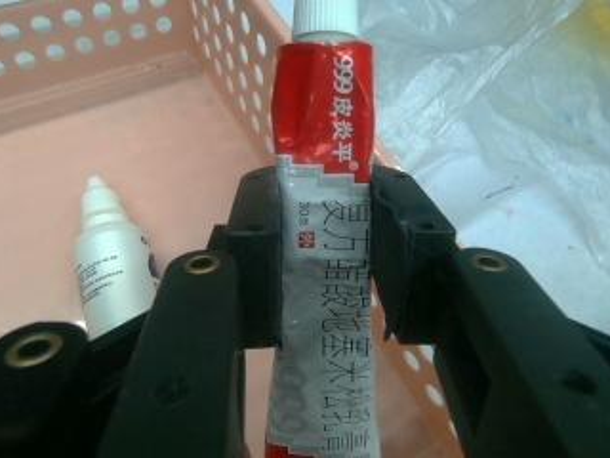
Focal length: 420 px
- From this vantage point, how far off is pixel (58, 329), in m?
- 0.063 m
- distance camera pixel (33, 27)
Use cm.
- 20.1 cm
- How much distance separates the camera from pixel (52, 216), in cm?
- 19.7 cm
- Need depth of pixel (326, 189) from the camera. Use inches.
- 3.7 in
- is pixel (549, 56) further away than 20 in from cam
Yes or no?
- No
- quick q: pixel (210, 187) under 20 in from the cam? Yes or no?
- Yes
